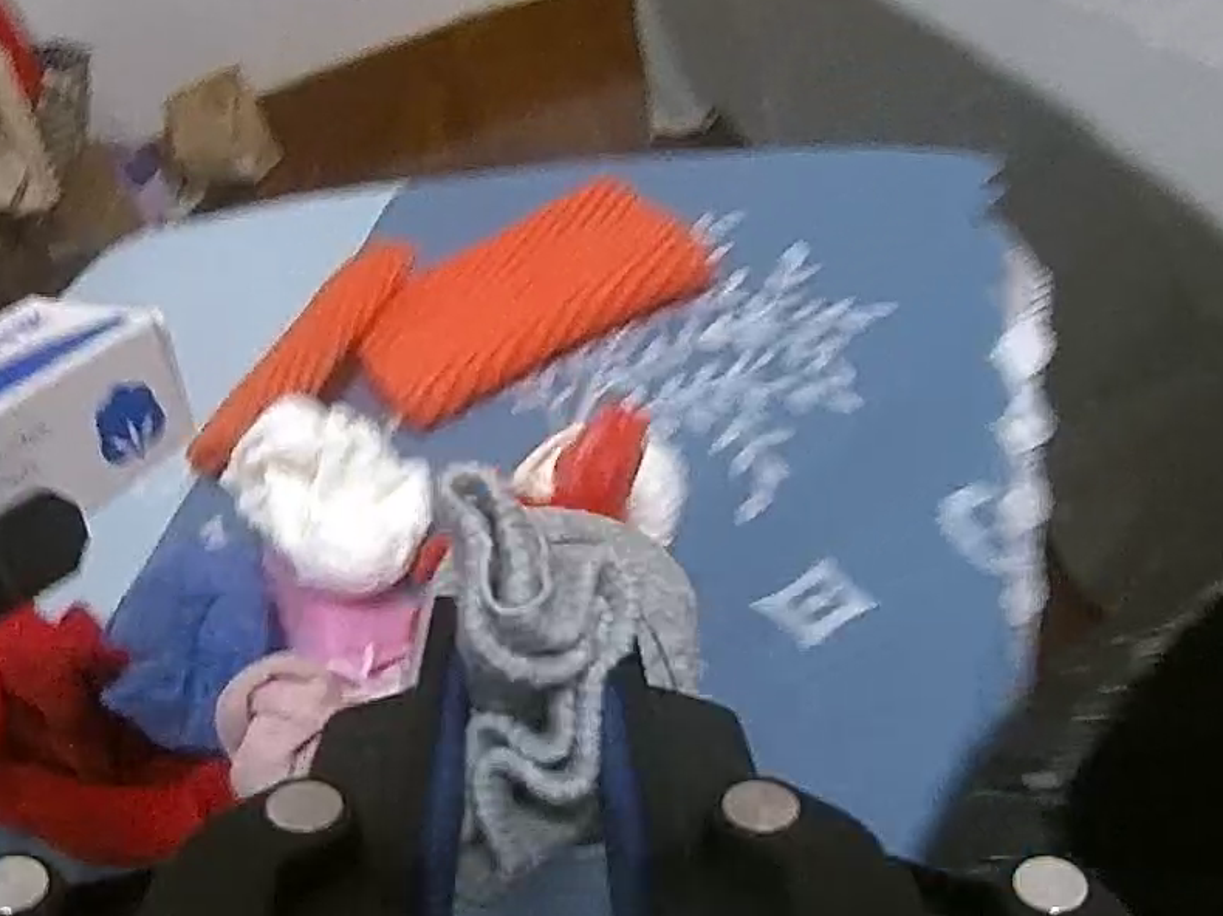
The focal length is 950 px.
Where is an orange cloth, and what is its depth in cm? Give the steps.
Pixel: (599, 259)
Edge pixels: (367, 377), (679, 219)
Size in pixels = sqrt((679 - 367)^2 + (377 - 219)^2) = 350 px
Actual size ≈ 15.0 cm
Distance from the camera = focal length * actual size / size in pixels = 950 * 15.0 / 350 = 40.7 cm
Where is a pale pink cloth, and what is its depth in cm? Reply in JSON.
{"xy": [273, 712], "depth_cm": 24.3}
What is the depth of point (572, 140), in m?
1.86
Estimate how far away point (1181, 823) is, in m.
0.20
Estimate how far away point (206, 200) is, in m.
2.14
